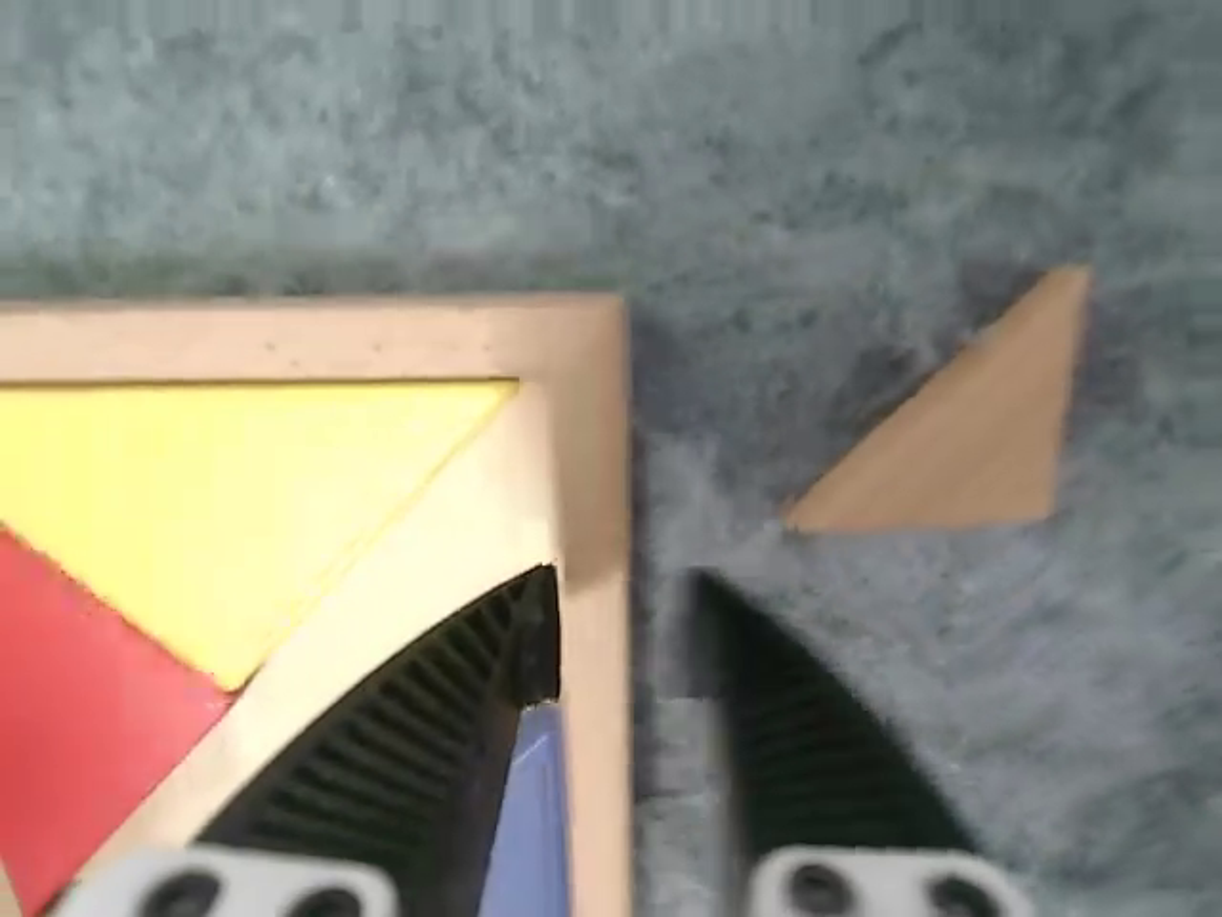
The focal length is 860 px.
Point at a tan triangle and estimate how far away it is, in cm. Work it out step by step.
Pixel: (965, 449)
Endpoints: (925, 383), (1046, 516)
Size in pixels = √((1046 - 925)² + (516 - 383)²) = 180 px
Real size ≈ 2.5 cm
Depth = focal length × real size / size in pixels = 860 × 2.5 / 180 = 11.9 cm
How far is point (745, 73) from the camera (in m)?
0.11
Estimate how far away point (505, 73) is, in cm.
11.1
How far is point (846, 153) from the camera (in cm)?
11.2
